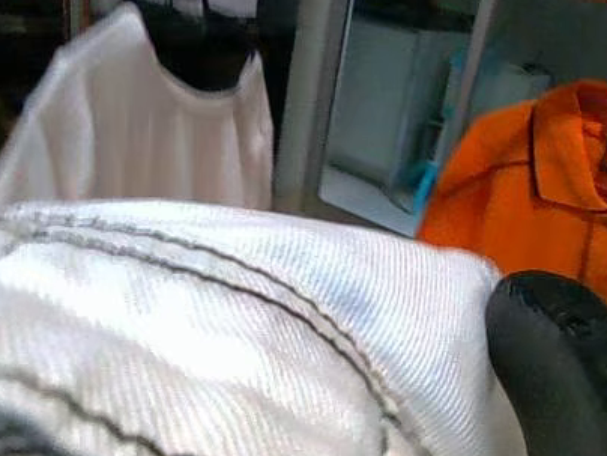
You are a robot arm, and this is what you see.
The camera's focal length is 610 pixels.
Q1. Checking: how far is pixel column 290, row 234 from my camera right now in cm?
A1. About 9.0 centimeters.

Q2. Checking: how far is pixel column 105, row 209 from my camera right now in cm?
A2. About 8.8 centimeters.

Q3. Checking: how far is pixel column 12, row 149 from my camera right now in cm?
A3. About 43.8 centimeters.

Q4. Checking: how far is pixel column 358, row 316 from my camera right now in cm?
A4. About 8.2 centimeters.

